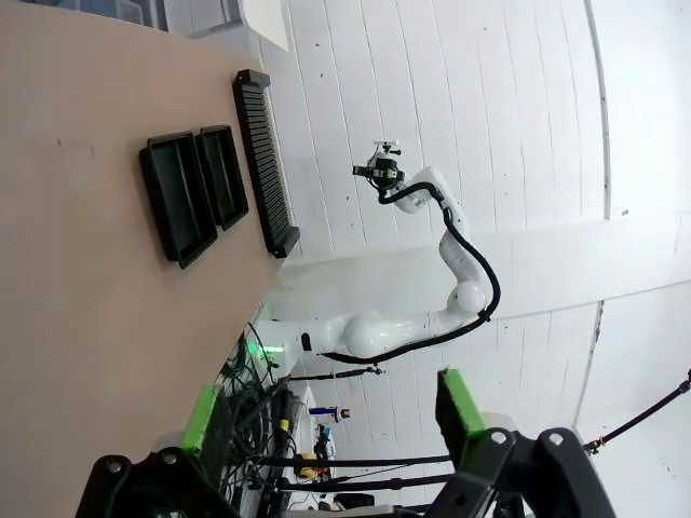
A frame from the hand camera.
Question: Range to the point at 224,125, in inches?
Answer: 28.1 in

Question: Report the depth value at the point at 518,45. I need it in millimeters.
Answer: 1730 mm

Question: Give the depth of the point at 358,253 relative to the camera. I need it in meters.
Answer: 2.239 m

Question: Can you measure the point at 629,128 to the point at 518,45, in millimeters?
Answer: 849 mm

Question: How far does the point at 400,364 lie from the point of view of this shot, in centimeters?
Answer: 248.2 cm

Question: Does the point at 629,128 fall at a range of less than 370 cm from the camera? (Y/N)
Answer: Y

